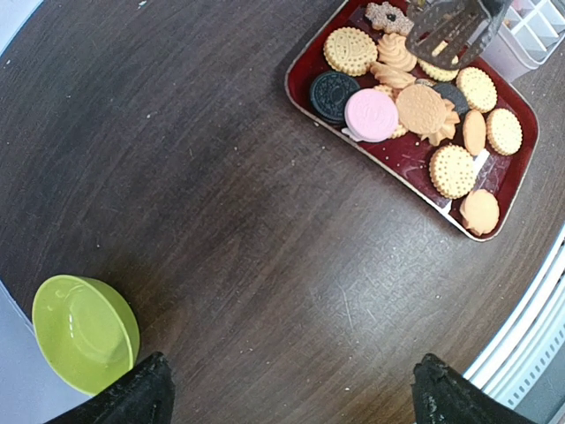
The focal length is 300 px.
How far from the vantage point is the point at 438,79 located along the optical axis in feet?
0.782

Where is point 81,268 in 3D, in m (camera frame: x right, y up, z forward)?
(-0.207, -0.047, 0.243)

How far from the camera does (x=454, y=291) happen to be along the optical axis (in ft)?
0.828

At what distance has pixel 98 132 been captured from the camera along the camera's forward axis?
23.9cm

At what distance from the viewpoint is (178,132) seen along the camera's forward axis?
241mm

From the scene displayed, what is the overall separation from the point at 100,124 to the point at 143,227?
0.114 m

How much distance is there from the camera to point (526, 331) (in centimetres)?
25.7

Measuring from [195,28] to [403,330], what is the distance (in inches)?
13.82

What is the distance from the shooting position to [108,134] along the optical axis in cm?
23.9

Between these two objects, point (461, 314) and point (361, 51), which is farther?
point (461, 314)

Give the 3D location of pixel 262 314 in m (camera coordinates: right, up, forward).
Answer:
(-0.024, -0.081, 0.248)

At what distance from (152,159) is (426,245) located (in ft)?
0.848

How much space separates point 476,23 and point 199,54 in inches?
9.00

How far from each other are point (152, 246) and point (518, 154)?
372mm

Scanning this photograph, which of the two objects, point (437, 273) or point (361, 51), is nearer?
point (361, 51)

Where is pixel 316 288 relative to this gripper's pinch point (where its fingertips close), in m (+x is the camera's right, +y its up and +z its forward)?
(0.021, -0.004, 0.156)

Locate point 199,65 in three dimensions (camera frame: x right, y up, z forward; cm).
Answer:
(-8.3, 14.3, 23.9)

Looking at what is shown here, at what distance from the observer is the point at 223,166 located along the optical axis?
243mm

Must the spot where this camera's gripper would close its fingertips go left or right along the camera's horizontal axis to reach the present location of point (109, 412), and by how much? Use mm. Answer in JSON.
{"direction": "left", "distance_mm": 47}

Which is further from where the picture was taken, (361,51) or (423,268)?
(423,268)

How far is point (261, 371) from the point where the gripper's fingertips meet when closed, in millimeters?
181

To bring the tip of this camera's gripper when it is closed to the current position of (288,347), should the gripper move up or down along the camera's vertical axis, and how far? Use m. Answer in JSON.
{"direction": "down", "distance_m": 0.060}

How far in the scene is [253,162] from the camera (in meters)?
0.244

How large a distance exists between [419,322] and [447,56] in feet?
0.740

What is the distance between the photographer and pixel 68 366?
205 millimetres
